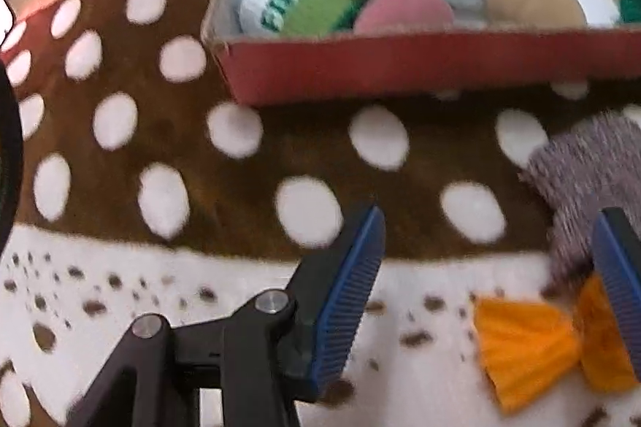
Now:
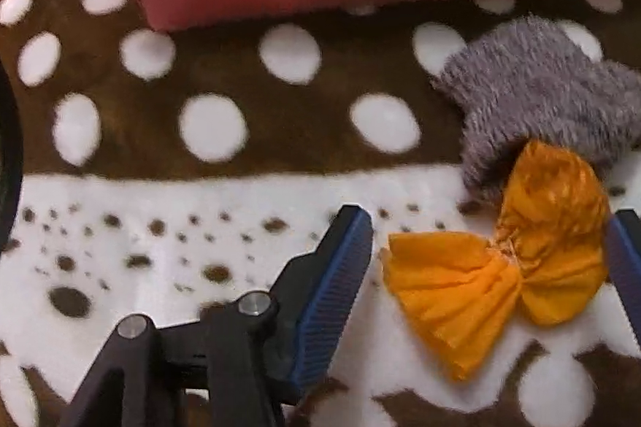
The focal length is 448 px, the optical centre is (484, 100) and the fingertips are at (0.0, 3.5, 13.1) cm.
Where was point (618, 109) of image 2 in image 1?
out of view
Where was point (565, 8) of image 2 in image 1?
[634, 94]
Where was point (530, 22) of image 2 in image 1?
[609, 120]
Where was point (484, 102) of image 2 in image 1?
[569, 201]
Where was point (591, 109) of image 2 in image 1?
out of view
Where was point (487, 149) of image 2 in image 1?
[576, 250]
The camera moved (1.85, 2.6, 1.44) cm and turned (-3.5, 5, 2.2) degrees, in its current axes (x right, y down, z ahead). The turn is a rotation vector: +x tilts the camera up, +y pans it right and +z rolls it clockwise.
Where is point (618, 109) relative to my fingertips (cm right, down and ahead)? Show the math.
Match in image 1: out of view, so can't triangulate
Estimated depth ≈ 14.7 cm
Right of the camera = (x − centre x) × depth / focal length = (618 − 484) × 14.7 / 448 = 4.4 cm
Down from the camera = (y − centre y) × depth / focal length = (109 − 100) × 14.7 / 448 = 0.3 cm
From the fingertips = (right, down, depth) − fingertips = (4.4, 0.3, 14.7) − (0.0, 3.5, 13.1) = (4.4, -3.2, 1.6) cm
Would closing now pinch that exact spot? no
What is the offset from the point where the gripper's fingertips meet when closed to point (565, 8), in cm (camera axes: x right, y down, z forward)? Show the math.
Match in image 1: (634, 94)
Lens distortion: small
Without the rotation = (634, 94) rotated by (3.5, -5, -2.2) degrees = (591, 62)
Parallax in y = 62 − 8 = 54 px
Pixels from centre = 62 − 100 = -38 px
Depth = (focal length × move down − pixels from centre × move ahead) / parallax = (448 × 2.6 − (-38) × 1.44) / 54 = (1164.8 − (-54.72)) / 54 = 1219.52 / 54 = 22.6 cm
Right of the camera = (x − centre x) × depth / focal length = (565 − 484) × 22.6 / 448 = 4.1 cm
Down from the camera = (y − centre y) × depth / focal length = (8 − 100) × 22.6 / 448 = -4.6 cm
From the fingertips = (right, down, depth) − fingertips = (4.1, -4.6, 22.6) − (0.0, 3.5, 13.1) = (4.1, -8.1, 9.5) cm
Would closing now pinch that exact spot? no
